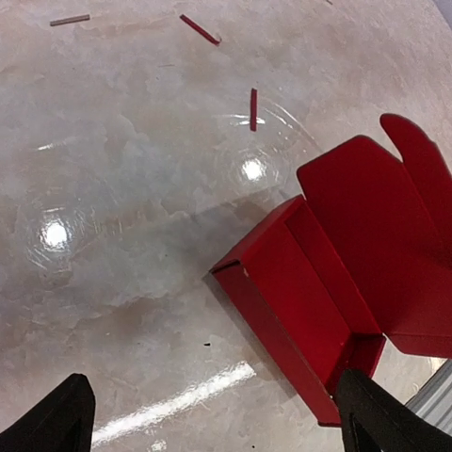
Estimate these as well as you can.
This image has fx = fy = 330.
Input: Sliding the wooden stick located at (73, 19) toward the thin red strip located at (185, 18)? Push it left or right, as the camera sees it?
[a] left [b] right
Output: [b]
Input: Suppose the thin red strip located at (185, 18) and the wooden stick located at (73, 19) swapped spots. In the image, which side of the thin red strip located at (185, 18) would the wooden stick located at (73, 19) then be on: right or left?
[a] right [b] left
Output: [a]
